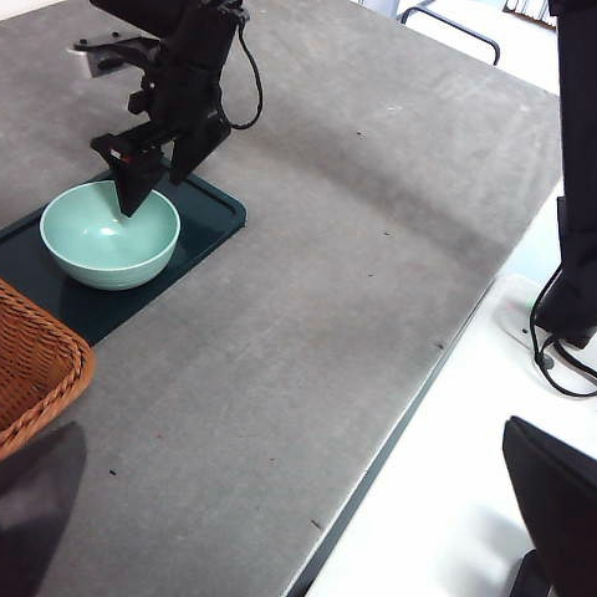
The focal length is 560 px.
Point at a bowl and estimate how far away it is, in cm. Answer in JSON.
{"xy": [106, 249], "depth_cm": 56.1}
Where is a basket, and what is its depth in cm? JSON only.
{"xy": [31, 363], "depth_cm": 44.8}
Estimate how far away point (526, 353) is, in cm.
56.3
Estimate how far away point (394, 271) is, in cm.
61.5
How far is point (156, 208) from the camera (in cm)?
56.3
